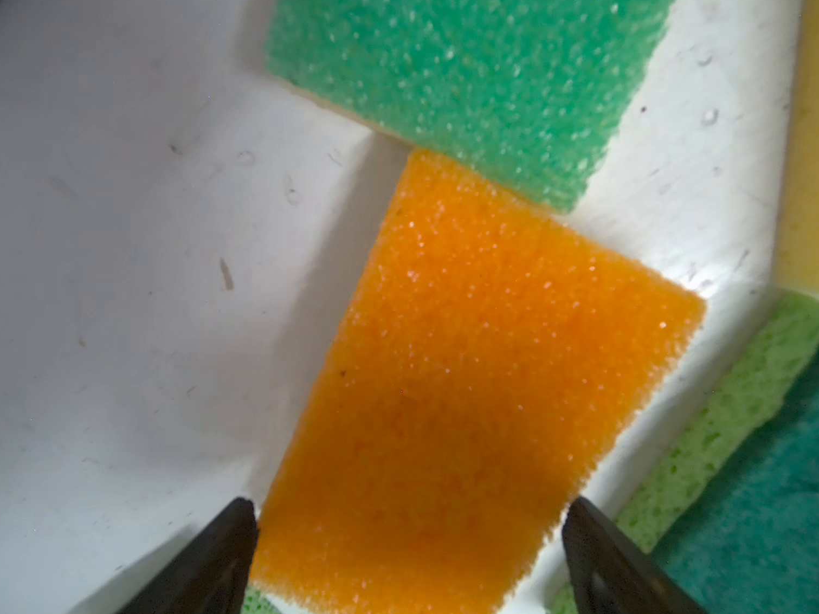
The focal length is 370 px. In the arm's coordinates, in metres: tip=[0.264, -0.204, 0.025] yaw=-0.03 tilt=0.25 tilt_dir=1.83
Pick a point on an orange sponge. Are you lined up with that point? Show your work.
Orange sponge: at (479, 382)
Where the gripper would land: (403, 516)
Error right in the image: about 0.018 m
Error up in the image: about 0.036 m
Image right, in the arm's axes = (cos(yaw), sin(yaw)) = (cos(-0.03), sin(-0.03)) = (1.000, -0.030)
Image up, in the arm's axes = (-sin(yaw), cos(yaw)) = (0.030, 1.000)
Move = error right * image right + error up * image up = 0.018 * (1.000, -0.030) + 0.036 * (0.030, 1.000) = (0.019, 0.035) m
New position = tip + move = (0.264, -0.204) + (0.019, 0.035) = (0.283, -0.169) m
Distance to move = sqrt(0.019^2 + 0.035^2) = 0.040 m
Lined up (within 0.02 m)? 0.040 >= 0.02, so no
